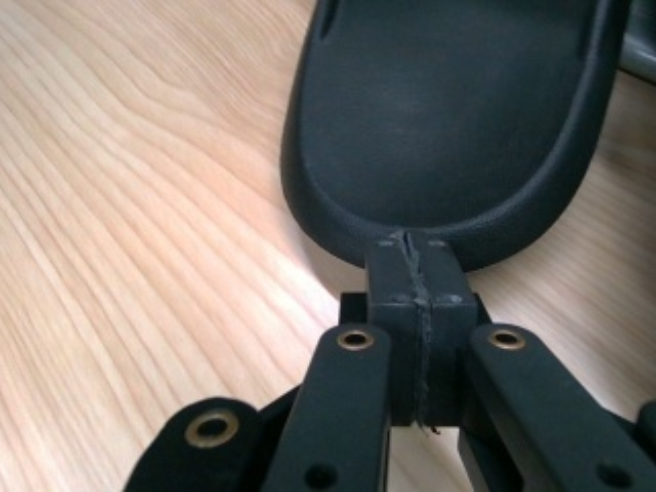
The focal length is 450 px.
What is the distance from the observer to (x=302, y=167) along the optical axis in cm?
12.0

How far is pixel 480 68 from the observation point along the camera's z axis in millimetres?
132

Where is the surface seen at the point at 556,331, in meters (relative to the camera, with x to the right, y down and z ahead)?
(0.060, 0.022, 0.111)

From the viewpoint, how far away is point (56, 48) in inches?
8.51

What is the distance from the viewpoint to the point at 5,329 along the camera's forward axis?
143 millimetres

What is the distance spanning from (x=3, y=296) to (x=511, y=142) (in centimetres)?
16.0

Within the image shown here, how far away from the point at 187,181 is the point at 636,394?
0.149m

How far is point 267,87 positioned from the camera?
17.8 cm

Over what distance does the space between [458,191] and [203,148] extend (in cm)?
10.1

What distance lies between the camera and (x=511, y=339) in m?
0.072

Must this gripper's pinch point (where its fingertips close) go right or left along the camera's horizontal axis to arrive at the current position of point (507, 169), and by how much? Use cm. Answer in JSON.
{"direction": "right", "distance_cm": 2.3}

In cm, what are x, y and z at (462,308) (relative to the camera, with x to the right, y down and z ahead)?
(2.3, 1.1, 7.4)

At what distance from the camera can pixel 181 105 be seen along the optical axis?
18.1 cm

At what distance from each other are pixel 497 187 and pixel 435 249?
0.078ft

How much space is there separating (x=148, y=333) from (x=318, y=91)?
0.089 metres

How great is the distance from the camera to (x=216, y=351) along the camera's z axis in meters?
0.126

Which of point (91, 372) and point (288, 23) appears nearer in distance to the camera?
point (91, 372)

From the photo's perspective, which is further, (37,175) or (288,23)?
(288,23)

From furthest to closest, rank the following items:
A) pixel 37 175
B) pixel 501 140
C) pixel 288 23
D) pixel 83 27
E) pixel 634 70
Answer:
pixel 83 27
pixel 288 23
pixel 37 175
pixel 634 70
pixel 501 140

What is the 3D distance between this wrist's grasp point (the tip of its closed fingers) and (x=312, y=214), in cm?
2.8

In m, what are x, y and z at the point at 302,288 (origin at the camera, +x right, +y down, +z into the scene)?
(-0.007, 0.012, 0.131)

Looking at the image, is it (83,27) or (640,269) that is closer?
(640,269)

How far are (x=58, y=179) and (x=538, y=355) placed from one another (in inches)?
6.82

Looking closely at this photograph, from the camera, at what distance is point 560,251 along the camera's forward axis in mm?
122

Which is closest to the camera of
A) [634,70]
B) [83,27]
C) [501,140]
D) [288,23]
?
[501,140]

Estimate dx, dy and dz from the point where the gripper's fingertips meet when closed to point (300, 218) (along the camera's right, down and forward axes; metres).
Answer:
(-0.026, -0.016, 0.006)

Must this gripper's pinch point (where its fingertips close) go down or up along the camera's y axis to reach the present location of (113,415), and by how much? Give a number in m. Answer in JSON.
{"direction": "down", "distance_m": 0.036}
